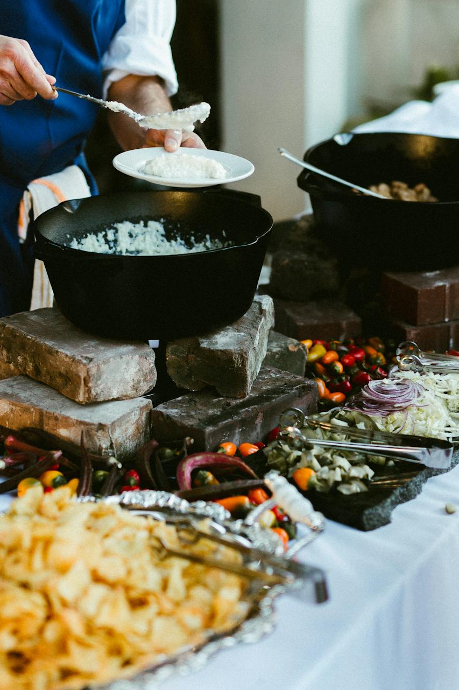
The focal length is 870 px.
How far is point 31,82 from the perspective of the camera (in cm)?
151

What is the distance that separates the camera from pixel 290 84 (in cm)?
458

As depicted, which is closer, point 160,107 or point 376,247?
point 376,247

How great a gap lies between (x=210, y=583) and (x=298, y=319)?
0.98m

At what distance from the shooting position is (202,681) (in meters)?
0.92

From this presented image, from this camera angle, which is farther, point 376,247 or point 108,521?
point 376,247

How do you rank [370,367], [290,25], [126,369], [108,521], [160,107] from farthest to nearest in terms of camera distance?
[290,25] > [160,107] > [370,367] > [126,369] > [108,521]

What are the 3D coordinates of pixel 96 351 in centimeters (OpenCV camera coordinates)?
(-22, 1, 141)

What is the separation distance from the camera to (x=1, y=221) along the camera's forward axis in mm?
2069

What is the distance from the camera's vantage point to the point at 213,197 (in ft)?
5.62

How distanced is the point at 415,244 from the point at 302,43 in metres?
3.00

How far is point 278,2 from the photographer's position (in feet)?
14.8

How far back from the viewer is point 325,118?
4.73 meters

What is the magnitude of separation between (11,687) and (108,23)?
1779 millimetres

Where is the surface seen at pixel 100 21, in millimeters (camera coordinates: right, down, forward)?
(-321, -807, 2119)

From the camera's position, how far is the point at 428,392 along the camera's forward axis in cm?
149

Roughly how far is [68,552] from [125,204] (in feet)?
3.17

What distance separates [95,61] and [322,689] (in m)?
1.67

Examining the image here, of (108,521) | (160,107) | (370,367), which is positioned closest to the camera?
(108,521)

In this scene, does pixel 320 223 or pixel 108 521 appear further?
pixel 320 223

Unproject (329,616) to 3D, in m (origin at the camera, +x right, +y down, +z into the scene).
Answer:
(0.11, 0.31, 1.02)

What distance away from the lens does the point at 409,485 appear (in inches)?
48.7

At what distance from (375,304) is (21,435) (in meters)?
0.89
